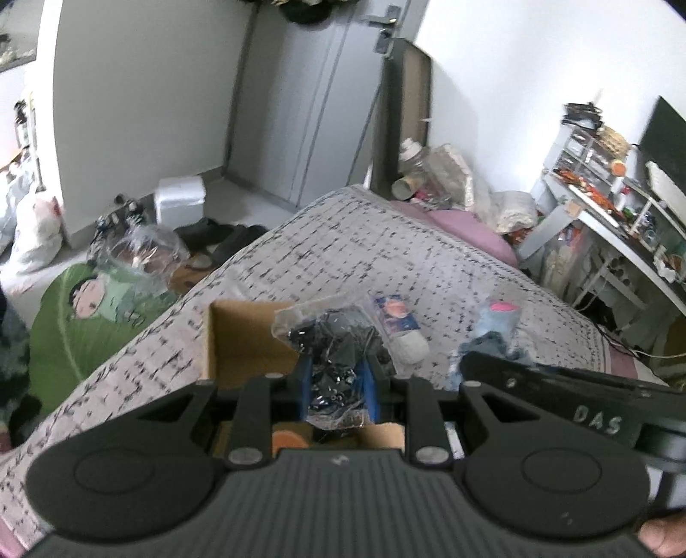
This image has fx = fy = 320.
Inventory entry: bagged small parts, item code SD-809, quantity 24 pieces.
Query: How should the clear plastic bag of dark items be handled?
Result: Grip it gently but firmly so the thin plastic doesn't tear and spill its contents.
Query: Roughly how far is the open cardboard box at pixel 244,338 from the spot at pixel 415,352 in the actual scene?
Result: A string stretched from the open cardboard box at pixel 244,338 to the spot at pixel 415,352 would measure 22.0 cm.
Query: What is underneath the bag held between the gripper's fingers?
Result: An open cardboard box
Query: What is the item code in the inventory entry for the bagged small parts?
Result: SD-809
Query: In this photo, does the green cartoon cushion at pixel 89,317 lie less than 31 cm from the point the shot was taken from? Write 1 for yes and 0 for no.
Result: 0
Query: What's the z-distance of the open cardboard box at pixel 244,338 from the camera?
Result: The open cardboard box at pixel 244,338 appears at a camera distance of 33.5 cm.
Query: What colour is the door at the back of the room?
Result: Grey
